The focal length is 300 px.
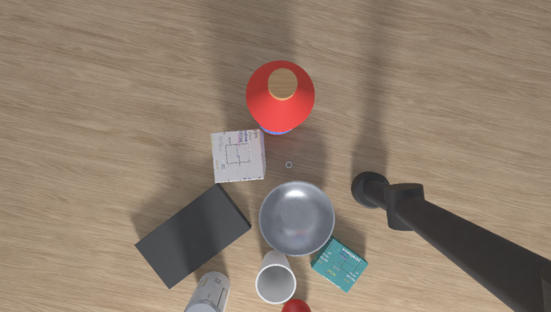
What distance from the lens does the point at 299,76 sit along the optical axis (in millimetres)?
352

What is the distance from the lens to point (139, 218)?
622 mm

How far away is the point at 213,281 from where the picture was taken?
1.897 feet

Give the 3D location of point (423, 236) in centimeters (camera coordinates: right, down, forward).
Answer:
(16.6, 9.1, 34.0)

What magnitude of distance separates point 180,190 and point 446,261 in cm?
57.3

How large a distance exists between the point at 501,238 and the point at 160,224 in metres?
0.570

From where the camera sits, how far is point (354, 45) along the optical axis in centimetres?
61.2

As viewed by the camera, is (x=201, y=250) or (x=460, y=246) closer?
(x=460, y=246)

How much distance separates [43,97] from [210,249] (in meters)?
0.453

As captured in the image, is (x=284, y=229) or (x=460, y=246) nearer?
(x=460, y=246)

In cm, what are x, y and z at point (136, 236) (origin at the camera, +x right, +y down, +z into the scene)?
(-28.7, 16.7, 62.3)

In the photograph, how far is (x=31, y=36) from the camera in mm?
603

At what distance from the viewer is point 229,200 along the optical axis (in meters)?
0.599

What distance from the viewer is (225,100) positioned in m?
0.614

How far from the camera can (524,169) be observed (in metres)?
0.628

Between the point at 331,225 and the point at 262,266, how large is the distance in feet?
0.493

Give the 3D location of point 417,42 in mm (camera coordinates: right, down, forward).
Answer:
(288, -230, 614)

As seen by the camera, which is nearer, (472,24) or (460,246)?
(460,246)

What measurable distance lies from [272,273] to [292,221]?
11.4 centimetres

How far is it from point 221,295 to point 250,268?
0.093 m

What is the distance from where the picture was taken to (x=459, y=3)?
0.612 meters
